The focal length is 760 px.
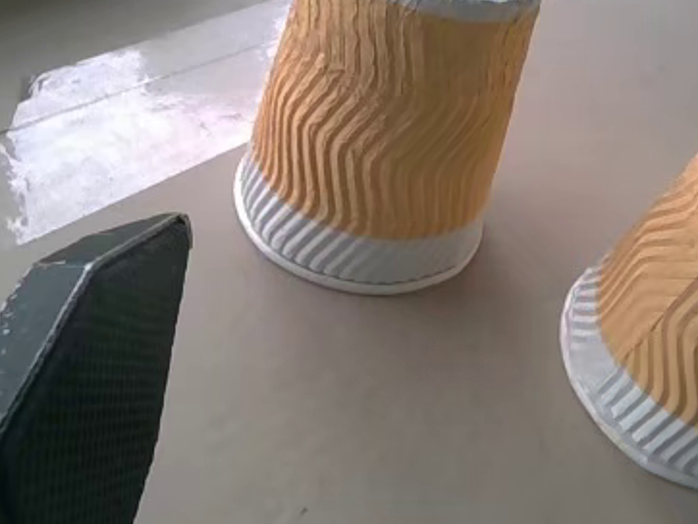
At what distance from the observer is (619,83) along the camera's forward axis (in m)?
0.304

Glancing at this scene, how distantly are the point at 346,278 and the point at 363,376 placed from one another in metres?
0.029

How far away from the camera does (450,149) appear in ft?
0.611

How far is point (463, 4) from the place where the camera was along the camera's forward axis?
6.12 inches

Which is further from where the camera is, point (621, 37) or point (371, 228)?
point (621, 37)

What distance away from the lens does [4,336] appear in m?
0.071

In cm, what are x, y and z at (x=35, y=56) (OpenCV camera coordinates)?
(-10.2, -6.7, 24.6)

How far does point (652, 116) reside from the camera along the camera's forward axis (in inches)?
11.52

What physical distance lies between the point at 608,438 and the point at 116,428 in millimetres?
143

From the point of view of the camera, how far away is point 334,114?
181 mm

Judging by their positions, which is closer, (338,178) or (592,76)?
(338,178)

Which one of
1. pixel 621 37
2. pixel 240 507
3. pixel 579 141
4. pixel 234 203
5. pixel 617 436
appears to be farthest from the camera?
pixel 621 37

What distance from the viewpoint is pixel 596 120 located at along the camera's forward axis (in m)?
0.283

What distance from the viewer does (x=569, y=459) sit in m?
0.183

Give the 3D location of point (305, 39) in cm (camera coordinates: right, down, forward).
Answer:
(-1.0, -5.2, 17.5)

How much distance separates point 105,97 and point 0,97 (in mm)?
30

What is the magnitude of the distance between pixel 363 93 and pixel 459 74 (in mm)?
23

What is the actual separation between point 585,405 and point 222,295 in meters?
0.096

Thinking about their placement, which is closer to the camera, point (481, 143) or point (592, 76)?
point (481, 143)

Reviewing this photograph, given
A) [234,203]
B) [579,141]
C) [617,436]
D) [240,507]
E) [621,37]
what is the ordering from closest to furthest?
[240,507] < [617,436] < [234,203] < [579,141] < [621,37]

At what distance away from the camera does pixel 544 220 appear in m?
0.239

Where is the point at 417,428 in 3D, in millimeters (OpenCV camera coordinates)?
(16, 39, 181)

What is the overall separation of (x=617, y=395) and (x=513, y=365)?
0.089 ft
